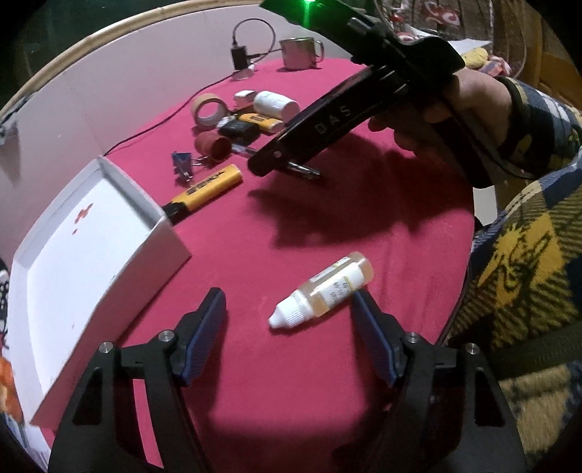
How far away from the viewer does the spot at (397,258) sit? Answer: 13.3 cm.
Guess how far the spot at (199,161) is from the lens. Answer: 23.6 cm.
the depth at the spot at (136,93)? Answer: 34.6 cm.
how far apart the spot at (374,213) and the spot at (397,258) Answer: 4.1 cm.
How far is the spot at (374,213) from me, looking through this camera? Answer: 15.8 cm.
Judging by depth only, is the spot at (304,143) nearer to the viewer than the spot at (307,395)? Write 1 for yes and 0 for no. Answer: 0
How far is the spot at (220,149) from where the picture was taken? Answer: 21.9 cm.
